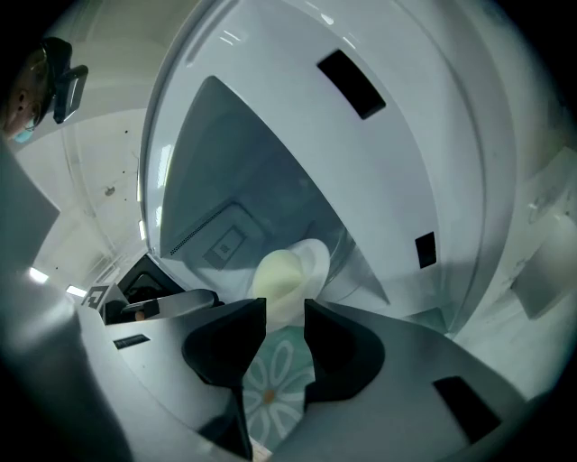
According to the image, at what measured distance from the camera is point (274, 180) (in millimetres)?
327

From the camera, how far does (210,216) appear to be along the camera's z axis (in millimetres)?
304

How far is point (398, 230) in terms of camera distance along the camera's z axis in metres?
0.052

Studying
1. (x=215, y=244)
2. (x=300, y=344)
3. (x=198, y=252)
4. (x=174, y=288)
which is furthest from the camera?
(x=215, y=244)

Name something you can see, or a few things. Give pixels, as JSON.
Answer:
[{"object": "teal flowered cloth", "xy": [275, 389]}, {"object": "bun", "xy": [277, 275]}]

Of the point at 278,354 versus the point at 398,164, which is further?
the point at 278,354

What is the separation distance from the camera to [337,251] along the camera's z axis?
17.4cm

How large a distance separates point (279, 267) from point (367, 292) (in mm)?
104

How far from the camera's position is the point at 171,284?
20.0 cm

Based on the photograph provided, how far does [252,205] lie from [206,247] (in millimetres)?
178

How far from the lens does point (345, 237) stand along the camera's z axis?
0.181 metres

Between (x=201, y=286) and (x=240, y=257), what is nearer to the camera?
(x=201, y=286)

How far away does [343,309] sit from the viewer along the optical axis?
7.3 cm

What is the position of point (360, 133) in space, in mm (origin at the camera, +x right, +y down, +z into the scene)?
(24, -33, 37)

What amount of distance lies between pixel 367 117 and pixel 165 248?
0.945 feet

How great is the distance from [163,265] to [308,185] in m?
0.343

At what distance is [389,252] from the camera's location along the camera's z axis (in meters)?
0.060

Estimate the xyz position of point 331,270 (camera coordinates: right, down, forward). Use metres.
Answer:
(0.054, 0.047, 0.161)
